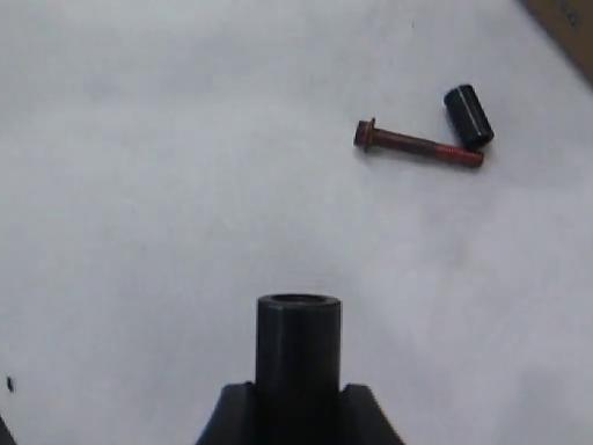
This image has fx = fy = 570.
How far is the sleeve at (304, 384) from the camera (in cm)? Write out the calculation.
Physical size ~ 1.7 cm
Edges: (254, 384), (339, 385)
Size in pixels = sqrt((339 - 254)**2 + (385 - 384)**2) = 85 px
Depth = focal length * physical size / size in pixels = 570 * 1.7 / 85 = 11.4 cm
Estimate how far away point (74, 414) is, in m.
0.322
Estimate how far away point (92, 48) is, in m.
0.397
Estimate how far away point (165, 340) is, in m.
0.329
